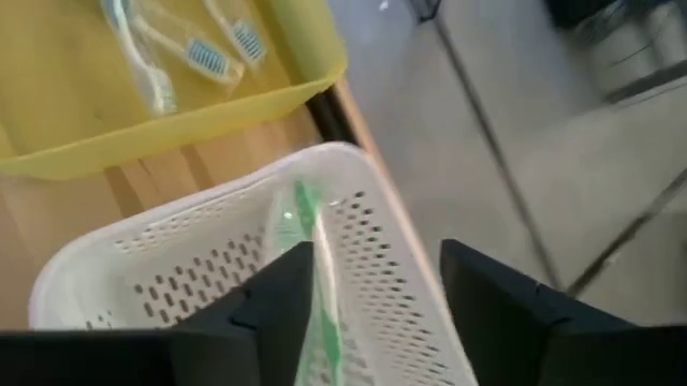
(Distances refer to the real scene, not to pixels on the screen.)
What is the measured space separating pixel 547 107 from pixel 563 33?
2.089ft

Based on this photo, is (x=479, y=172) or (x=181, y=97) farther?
(x=479, y=172)

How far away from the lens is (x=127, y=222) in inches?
5.07

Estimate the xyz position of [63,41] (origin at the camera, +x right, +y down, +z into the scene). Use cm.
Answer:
(-16.7, -8.8, 20.1)

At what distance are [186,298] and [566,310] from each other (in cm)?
19.8

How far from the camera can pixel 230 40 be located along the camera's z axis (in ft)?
0.787

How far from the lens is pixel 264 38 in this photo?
0.257 m

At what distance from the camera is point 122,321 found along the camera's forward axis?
0.607ft

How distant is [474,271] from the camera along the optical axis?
0.082 metres

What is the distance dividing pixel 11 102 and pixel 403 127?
131.2 cm

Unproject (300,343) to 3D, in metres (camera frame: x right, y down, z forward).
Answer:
(-0.013, 0.037, 0.086)

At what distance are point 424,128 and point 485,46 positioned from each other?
0.700 m

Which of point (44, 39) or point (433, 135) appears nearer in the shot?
point (44, 39)

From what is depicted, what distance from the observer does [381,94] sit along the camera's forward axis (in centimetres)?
139.5

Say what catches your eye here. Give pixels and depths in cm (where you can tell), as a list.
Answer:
- white basket (193, 275): 20.8 cm
- green toothbrush (324, 266)

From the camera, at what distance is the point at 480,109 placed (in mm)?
1667

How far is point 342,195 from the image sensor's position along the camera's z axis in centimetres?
21.4

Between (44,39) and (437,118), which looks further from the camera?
(437,118)
